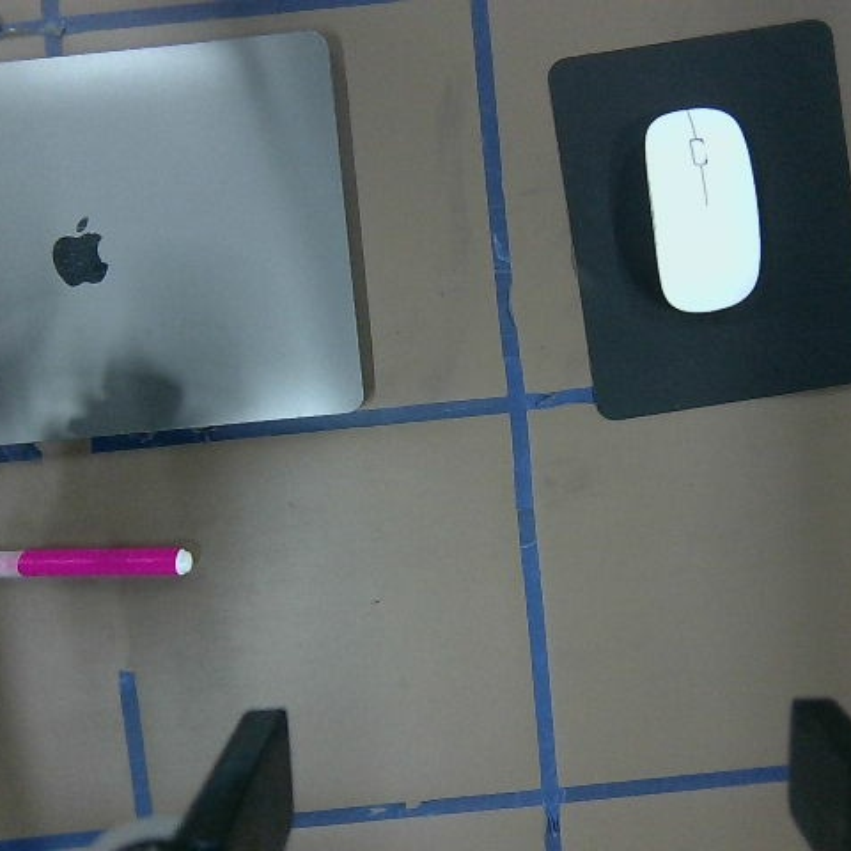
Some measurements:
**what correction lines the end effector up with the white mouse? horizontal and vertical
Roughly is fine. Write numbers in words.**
four inches to the right, then six inches up

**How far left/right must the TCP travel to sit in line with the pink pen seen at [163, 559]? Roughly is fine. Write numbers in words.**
seven inches to the left

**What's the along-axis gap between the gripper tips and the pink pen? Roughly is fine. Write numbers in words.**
twelve inches

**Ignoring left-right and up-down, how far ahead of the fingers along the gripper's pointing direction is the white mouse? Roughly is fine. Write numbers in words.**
twelve inches

